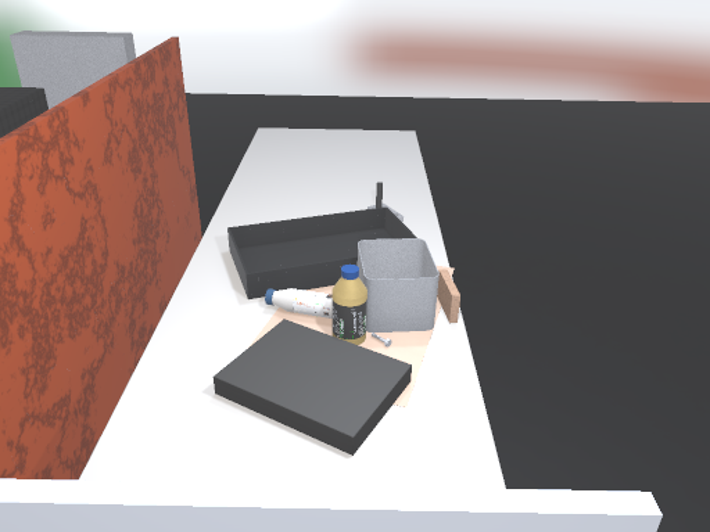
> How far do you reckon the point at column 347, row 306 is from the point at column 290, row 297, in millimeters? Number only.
150
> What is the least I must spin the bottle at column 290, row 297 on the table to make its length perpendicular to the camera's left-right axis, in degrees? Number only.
76
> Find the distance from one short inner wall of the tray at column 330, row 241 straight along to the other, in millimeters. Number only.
365
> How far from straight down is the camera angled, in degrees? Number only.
61
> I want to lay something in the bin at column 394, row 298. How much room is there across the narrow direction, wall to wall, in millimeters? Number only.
127
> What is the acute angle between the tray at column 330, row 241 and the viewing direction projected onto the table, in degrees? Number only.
70
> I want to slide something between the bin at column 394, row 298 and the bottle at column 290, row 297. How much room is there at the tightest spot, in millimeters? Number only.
31
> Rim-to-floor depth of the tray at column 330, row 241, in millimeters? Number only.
52
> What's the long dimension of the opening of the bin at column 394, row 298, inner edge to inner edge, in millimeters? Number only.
150
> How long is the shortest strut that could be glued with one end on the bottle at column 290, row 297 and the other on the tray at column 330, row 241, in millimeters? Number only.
23
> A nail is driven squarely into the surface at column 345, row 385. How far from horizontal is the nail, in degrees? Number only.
90
